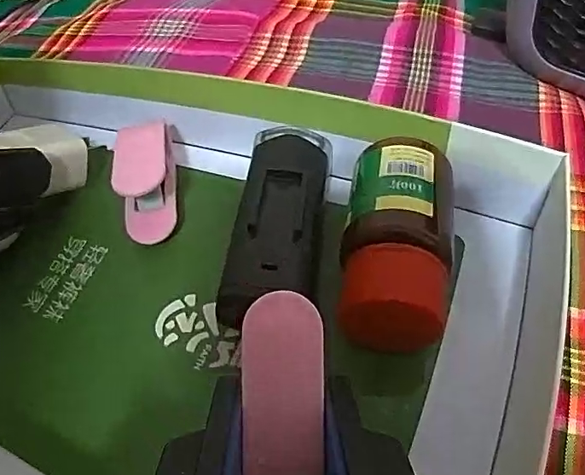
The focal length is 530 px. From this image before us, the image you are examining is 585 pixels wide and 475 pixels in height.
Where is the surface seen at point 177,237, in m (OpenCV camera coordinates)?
(-0.038, 0.000, 0.171)

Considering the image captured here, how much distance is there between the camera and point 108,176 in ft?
0.633

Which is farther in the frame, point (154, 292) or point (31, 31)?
point (31, 31)

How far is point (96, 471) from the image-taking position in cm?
12.3

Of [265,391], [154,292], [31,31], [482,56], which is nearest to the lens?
[265,391]

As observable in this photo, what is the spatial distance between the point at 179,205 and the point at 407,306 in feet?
0.304

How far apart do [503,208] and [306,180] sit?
2.62 inches

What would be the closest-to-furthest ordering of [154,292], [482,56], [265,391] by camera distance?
[265,391]
[154,292]
[482,56]

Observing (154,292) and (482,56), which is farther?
(482,56)

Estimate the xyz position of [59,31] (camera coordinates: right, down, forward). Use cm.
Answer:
(-14.1, -12.8, 28.2)

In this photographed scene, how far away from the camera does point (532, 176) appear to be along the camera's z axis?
0.151m

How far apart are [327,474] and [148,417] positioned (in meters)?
0.055

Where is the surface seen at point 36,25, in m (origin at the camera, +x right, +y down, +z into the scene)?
(-0.168, -0.142, 0.297)

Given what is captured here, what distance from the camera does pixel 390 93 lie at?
221 millimetres

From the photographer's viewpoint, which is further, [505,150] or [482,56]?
[482,56]

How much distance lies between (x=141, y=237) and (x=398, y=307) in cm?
8.6

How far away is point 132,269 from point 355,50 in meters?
0.150

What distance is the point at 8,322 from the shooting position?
0.153 metres

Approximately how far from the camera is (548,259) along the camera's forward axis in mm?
134

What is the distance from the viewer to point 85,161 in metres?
0.184

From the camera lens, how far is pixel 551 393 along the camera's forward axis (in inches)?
3.83

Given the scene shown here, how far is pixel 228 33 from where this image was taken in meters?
0.260

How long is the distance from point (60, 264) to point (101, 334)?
1.34 inches
